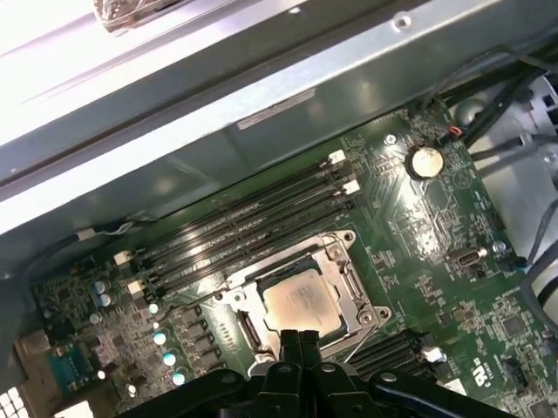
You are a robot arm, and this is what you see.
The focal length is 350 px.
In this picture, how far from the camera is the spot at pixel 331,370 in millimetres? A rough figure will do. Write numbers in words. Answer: one hundred fourteen millimetres
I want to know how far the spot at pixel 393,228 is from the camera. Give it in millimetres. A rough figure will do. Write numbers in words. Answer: two hundred twenty-eight millimetres
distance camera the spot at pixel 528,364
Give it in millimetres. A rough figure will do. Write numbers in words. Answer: two hundred twenty-six millimetres
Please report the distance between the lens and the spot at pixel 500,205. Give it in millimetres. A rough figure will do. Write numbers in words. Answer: two hundred forty millimetres
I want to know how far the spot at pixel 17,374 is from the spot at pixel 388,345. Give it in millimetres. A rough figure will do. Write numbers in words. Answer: two hundred twenty-three millimetres
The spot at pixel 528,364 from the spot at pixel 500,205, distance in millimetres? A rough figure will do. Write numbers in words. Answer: one hundred seven millimetres
